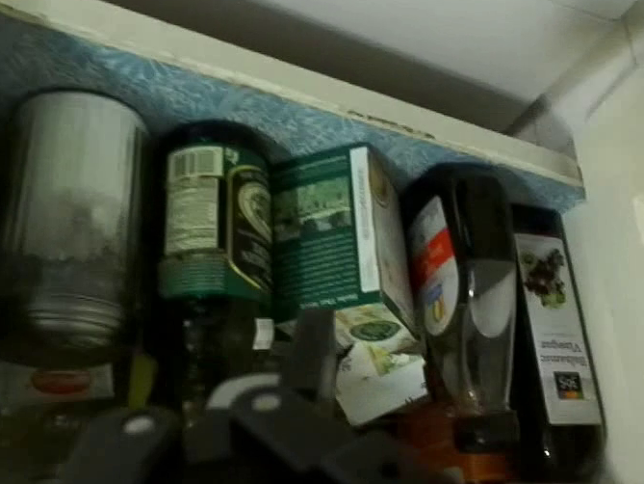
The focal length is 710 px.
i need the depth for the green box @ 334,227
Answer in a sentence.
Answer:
The green box @ 334,227 has a depth from the camera of 42.7 centimeters.
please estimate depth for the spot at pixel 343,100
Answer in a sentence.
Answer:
The spot at pixel 343,100 sits 42.8 centimeters from the camera.
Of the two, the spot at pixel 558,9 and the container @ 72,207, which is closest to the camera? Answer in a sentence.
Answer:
In the depth comparison of the spot at pixel 558,9 and the container @ 72,207, the closer one is the container @ 72,207.
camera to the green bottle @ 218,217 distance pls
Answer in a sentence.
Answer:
Along the camera's viewing axis, the green bottle @ 218,217 is 38.7 centimeters out.
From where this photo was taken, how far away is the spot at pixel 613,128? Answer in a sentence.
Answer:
By my estimate, the spot at pixel 613,128 is 45.1 centimeters from the camera.
